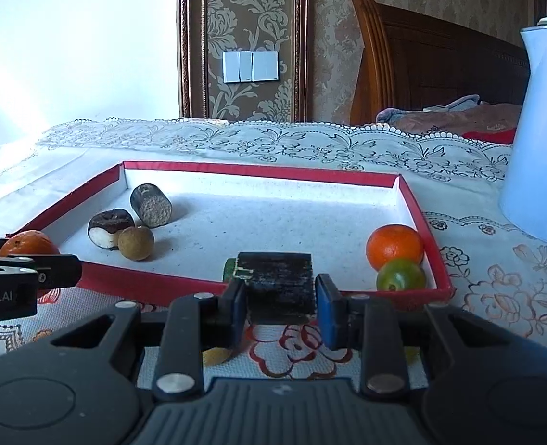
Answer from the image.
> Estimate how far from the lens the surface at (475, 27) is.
about 1494 millimeters
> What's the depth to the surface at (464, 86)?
about 1414 millimeters
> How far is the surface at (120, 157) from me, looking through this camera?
about 505 millimeters
